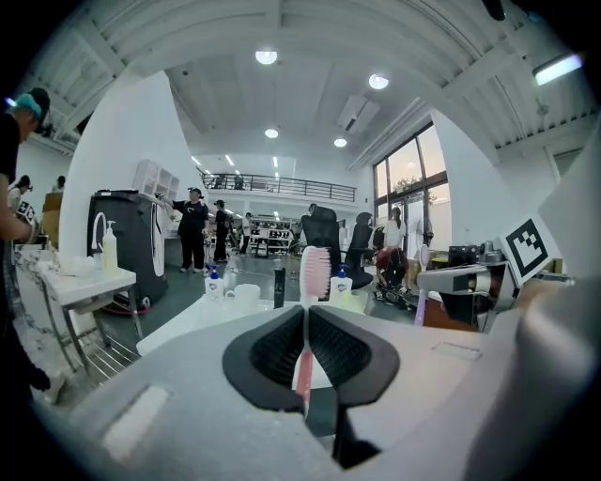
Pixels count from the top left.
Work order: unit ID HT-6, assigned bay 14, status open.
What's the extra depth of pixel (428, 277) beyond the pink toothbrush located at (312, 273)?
around 0.05 meters
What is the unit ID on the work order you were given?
HT-6
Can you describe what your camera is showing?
A wide, round fisheye view shows a black-jawed gripper in front of a white table with bottles and a mug, in a large bright workshop with several people, black office chairs, tall windows and a railed upper level.
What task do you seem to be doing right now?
I seem to be holding a toothbrush upright in my gripper, perhaps to move it or put it somewhere.
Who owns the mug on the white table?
I can't tell who owns the mug from this picture.
